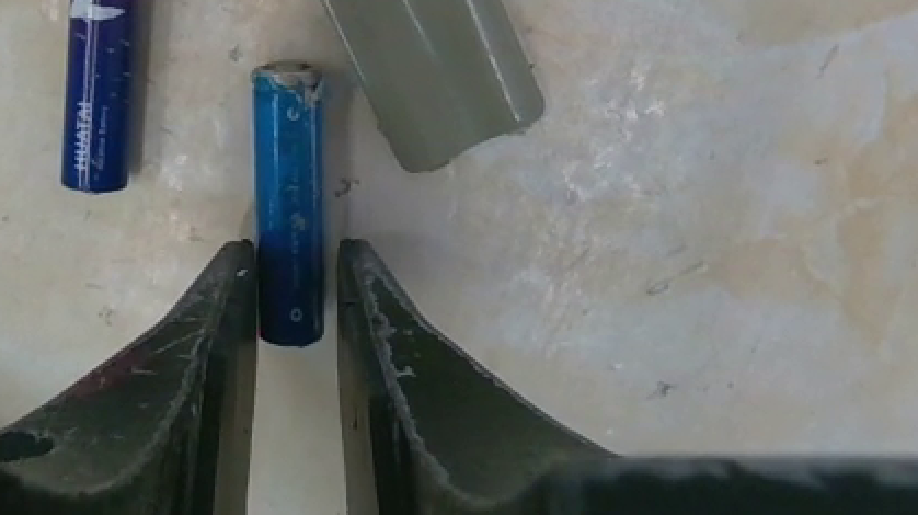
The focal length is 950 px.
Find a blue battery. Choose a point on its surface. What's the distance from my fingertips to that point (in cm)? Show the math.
Where the fingertips would meet: pixel (297, 262), depth ≈ 14.9 cm
Blue battery: pixel (285, 82), depth ≈ 13.9 cm
Forward = object depth - fingertip depth = 13.9 - 14.9 = -1.0 cm
Right of the fingertips ≈ -0.1 cm
Down from the fingertips ≈ -2.8 cm
Straight-line distance = √(forward² + right² + down²) = √((-1.0)² + (-0.1)² + (-2.8)²) = 3.0 cm
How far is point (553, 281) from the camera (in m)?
0.150
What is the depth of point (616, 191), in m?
0.147
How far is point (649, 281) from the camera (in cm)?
14.9
